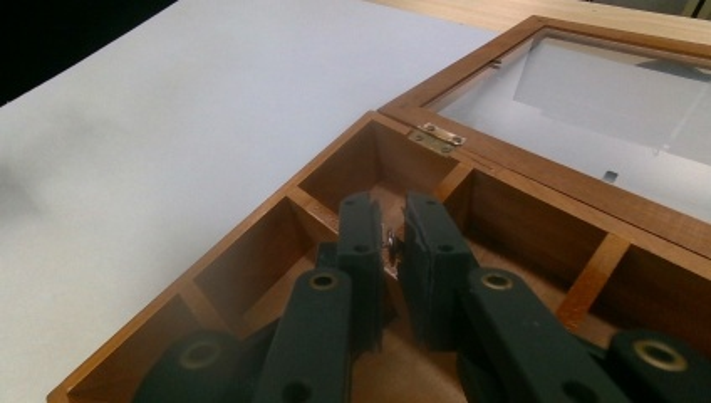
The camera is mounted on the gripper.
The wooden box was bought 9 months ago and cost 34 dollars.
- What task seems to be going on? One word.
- Grasping
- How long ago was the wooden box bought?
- 9 months ago
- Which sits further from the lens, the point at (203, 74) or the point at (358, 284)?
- the point at (203, 74)
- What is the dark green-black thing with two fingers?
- It is a gripper.
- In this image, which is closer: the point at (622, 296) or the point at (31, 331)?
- the point at (622, 296)
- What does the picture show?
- A dark robotic gripper reaches into an open wooden box with compartments and a clear-windowed lid, resting on a white surface.
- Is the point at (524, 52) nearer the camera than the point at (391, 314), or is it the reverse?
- the point at (391, 314)
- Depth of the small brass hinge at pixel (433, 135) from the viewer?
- 7.2 inches
